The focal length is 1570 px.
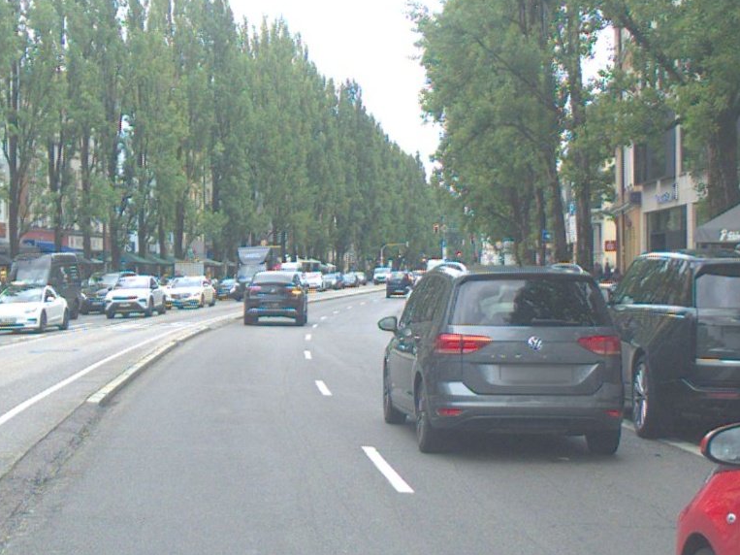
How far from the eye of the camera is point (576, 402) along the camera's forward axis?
43.4 feet

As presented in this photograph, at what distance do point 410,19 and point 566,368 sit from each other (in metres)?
37.4

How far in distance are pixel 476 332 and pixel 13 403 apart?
20.3ft

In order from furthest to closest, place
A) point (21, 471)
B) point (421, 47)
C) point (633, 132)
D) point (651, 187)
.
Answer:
point (651, 187)
point (421, 47)
point (633, 132)
point (21, 471)

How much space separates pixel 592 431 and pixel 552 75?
38.1 m

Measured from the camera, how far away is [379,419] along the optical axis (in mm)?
17167

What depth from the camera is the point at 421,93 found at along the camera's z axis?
188 feet

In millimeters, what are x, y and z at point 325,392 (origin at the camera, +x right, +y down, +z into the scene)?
(-591, 1441, 20701)

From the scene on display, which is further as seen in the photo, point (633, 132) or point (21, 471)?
point (633, 132)

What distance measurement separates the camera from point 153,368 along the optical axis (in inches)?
990

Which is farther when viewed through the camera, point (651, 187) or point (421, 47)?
point (651, 187)

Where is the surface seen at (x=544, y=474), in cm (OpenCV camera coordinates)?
(137, 149, 1263)

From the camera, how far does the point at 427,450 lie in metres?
14.1

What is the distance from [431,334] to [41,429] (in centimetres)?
378

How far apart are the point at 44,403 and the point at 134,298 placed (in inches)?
1795

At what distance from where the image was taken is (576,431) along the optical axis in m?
13.7

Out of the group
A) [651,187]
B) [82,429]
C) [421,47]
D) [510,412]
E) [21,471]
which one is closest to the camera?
[21,471]

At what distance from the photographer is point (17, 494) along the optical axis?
34.5 ft

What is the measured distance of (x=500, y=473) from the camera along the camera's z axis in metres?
12.8

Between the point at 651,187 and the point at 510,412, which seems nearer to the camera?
the point at 510,412

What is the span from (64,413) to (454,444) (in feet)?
14.2

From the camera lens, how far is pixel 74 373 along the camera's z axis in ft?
74.5

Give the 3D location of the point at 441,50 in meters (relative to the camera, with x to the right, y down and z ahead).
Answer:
(2.22, -6.77, 49.55)
